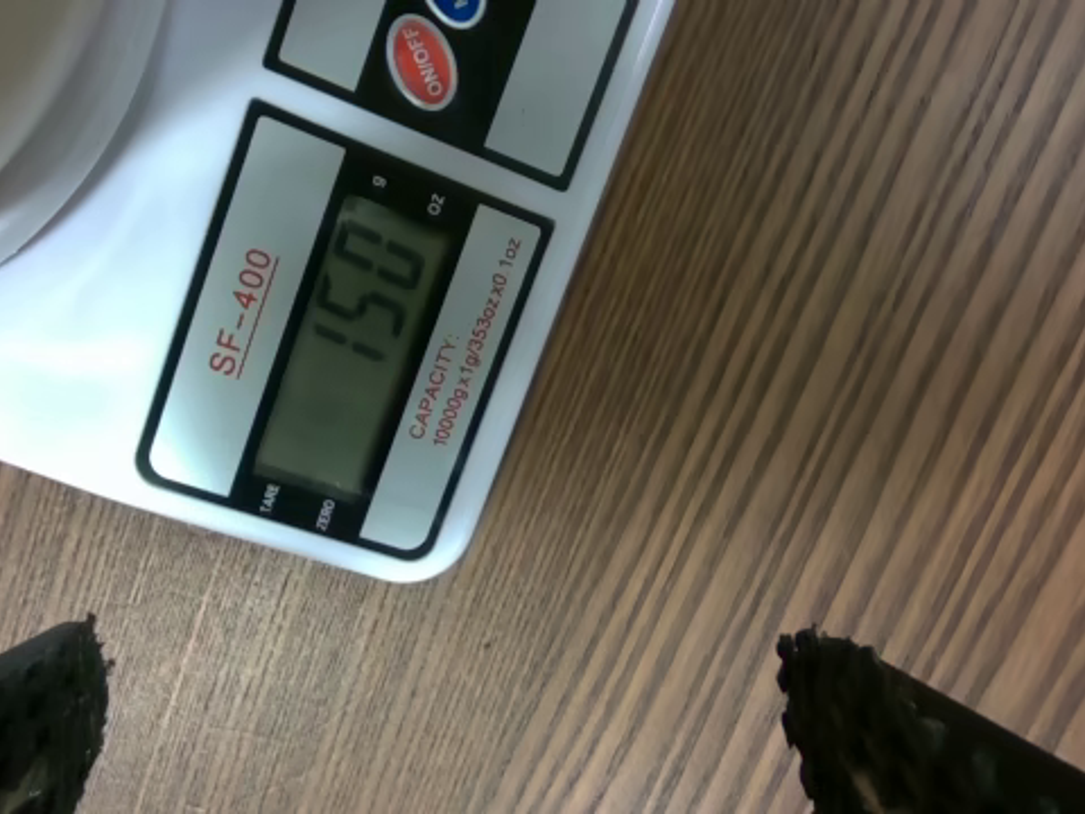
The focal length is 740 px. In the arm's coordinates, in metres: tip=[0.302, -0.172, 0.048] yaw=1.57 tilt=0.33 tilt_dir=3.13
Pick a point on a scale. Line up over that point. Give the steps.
Scale: at (242, 353)
Spot straight below the gripper: (457, 557)
Offset right in the image ≈ -0.037 m
Offset up in the image ≈ 0.039 m
Image right, in the arm's axes = (cos(yaw), sin(yaw)) = (cos(1.57), sin(1.57)) = (0.001, 1.000)
Image up, in the arm's axes = (-sin(yaw), cos(yaw)) = (-1.000, 0.001)
Move = offset right · image right + offset up · image up = -0.037 · (0.001, 1.000) + 0.039 · (-1.000, 0.001) = (-0.039, -0.037) m
Target = tip + move = (0.302, -0.172) + (-0.039, -0.037) = (0.263, -0.209) m
Distance to move = √((-0.039)² + (-0.037)²) = 0.054 m
Already lined up (within 0.02 m)? 0.054 ≥ 0.02, so no
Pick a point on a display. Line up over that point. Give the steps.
Display: at (349, 369)
Spot straight below the gripper: (457, 557)
Offset right in the image ≈ -0.019 m
Offset up in the image ≈ 0.036 m
Image right, in the arm's axes = (cos(yaw), sin(yaw)) = (cos(1.57), sin(1.57)) = (0.001, 1.000)
Image up, in the arm's axes = (-sin(yaw), cos(yaw)) = (-1.000, 0.001)
Move = offset right · image right + offset up · image up = -0.019 · (0.001, 1.000) + 0.036 · (-1.000, 0.001) = (-0.036, -0.019) m
Target = tip + move = (0.302, -0.172) + (-0.036, -0.019) = (0.266, -0.191) m
Distance to move = √((-0.036)² + (-0.019)²) = 0.041 m
Already lined up (within 0.02 m)? 0.041 ≥ 0.02, so no
